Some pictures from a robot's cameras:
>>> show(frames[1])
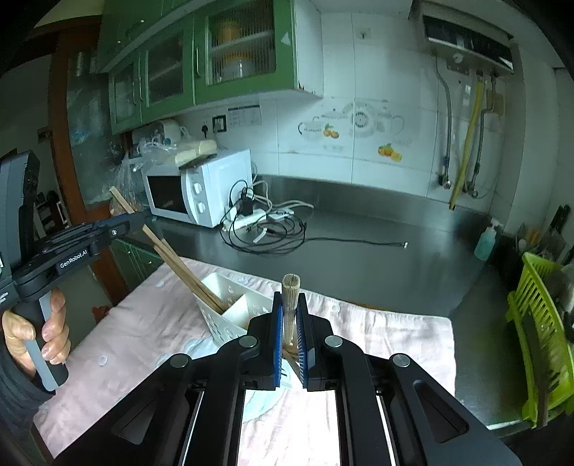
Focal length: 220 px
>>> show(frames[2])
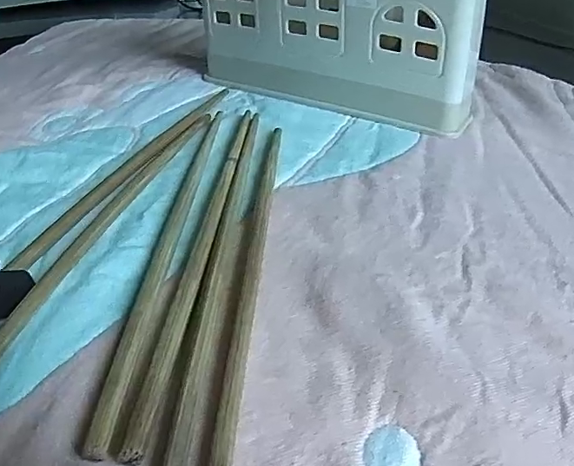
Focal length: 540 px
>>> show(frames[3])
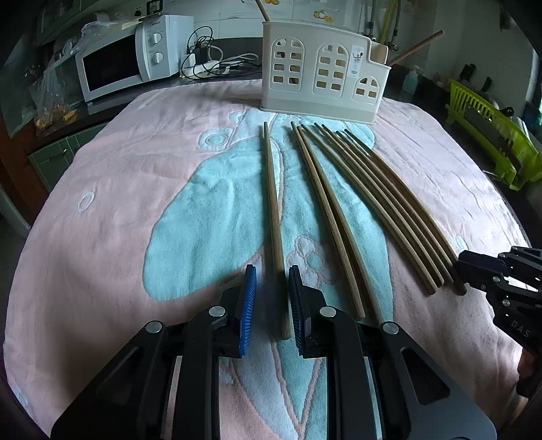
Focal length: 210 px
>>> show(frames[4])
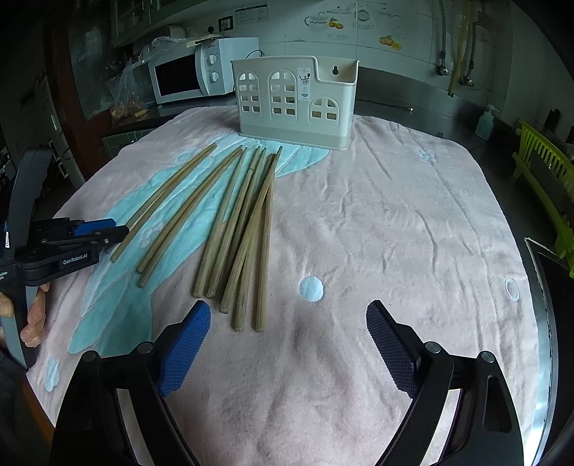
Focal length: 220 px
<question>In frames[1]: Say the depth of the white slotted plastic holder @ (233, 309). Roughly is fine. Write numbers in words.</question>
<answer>three hundred fourteen millimetres</answer>
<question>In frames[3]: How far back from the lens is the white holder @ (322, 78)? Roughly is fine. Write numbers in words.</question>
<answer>two hundred forty-one millimetres</answer>
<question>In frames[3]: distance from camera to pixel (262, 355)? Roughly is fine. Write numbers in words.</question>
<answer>ninety-eight millimetres</answer>
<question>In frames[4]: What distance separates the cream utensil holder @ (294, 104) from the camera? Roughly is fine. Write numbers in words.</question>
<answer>two hundred seventy-six millimetres</answer>
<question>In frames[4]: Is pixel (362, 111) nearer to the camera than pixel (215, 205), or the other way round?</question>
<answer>pixel (215, 205)</answer>
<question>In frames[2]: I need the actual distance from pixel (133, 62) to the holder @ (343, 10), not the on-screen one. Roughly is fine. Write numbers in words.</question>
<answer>two hundred ten millimetres</answer>
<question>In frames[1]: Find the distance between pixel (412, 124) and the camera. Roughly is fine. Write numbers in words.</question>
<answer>six hundred forty millimetres</answer>
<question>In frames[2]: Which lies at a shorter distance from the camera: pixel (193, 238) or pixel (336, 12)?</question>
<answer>pixel (193, 238)</answer>
